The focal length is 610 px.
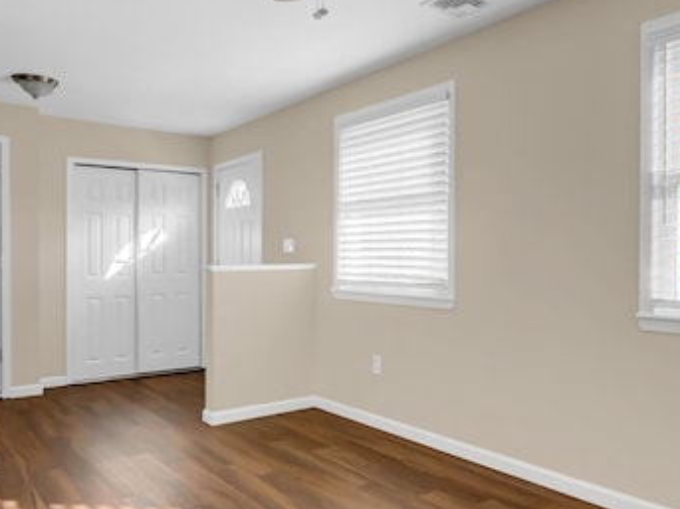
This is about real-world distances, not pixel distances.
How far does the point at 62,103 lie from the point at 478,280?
402 cm

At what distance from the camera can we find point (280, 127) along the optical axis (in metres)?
5.53

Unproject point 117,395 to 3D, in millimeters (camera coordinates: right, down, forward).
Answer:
(-1878, 1216, 5572)

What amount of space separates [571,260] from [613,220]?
0.98ft

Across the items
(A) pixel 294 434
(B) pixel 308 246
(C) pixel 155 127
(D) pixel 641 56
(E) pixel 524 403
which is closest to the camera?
(D) pixel 641 56

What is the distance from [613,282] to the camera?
269 centimetres

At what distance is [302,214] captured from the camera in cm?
521

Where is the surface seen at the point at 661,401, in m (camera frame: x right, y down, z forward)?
(1.40, 0.64, 2.51)

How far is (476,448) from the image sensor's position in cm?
343

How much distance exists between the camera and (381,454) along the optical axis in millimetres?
3655

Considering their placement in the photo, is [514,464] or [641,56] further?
[514,464]

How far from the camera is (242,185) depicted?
6263 millimetres

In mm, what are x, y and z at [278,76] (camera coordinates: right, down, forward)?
(-419, -1289, 4491)

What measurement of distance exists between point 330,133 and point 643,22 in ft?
8.73

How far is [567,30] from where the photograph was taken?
2.91 meters

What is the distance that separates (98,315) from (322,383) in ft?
8.50

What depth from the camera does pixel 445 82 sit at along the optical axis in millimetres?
3687

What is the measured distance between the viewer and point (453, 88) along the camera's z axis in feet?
11.9

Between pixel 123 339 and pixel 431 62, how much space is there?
13.8 feet

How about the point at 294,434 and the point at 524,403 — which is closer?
the point at 524,403

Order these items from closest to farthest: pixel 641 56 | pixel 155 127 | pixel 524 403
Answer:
pixel 641 56 → pixel 524 403 → pixel 155 127

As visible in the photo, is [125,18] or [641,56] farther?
[125,18]

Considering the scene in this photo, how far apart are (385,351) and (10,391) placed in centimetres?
340
